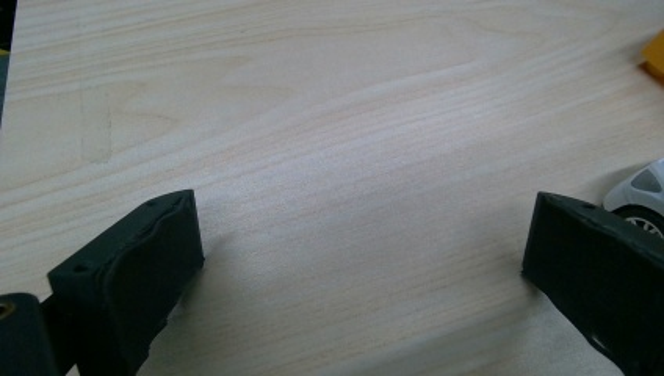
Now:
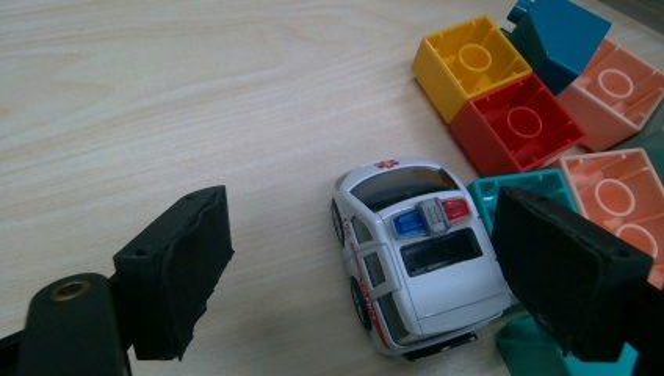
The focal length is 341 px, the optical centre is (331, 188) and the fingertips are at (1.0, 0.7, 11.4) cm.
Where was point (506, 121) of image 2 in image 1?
out of view
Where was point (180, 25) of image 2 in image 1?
[352, 23]
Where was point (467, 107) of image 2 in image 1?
out of view
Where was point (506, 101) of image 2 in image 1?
out of view
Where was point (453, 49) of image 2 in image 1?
out of view
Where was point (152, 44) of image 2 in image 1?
[325, 43]
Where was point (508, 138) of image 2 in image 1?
out of view
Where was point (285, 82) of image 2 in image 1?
[490, 76]
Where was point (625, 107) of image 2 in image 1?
out of view
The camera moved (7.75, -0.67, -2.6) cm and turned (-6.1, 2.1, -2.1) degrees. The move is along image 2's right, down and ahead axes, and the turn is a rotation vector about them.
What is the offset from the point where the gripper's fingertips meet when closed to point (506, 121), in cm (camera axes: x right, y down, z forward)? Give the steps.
In image 1: out of view, so can't triangulate
Depth ≈ 12.3 cm
Right of the camera = (x - centre x) · depth / focal length = (506 - 331) · 12.3 / 341 = 6.3 cm
Down from the camera = (y - centre y) · depth / focal length = (121 - 188) · 12.3 / 341 = -2.4 cm
Offset = (right, down, depth) - fingertips = (6.3, -2.4, 12.3) - (1.0, 0.7, 11.4) = (5.3, -3.1, 0.9) cm
If I closed now, would that point be between the fingertips? no
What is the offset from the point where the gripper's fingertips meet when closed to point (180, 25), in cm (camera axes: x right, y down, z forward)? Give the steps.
In image 1: (352, 23)
Lens distortion: small
Without the rotation = (352, 23) rotated by (6.1, -2.1, 2.1) degrees = (347, -23)
Parallax in x = 347 - 180 = 167 px
Pixels from centre = 347 - 331 = 16 px
Depth = (focal length · move right - pixels from centre · move ahead) / parallax = (341 · 7.75 - 16 · (-2.6)) / 167 = (2642.75 - (-41.6)) / 167 = 2684.35 / 167 = 16.1 cm
Right of the camera = (x - centre x) · depth / focal length = (180 - 331) · 16.1 / 341 = -7.1 cm
Down from the camera = (y - centre y) · depth / focal length = (25 - 188) · 16.1 / 341 = -7.7 cm
Offset = (right, down, depth) - fingertips = (-7.1, -7.7, 16.1) - (1.0, 0.7, 11.4) = (-8.1, -8.4, 4.7) cm
If I closed now, would that point be between the fingertips? no
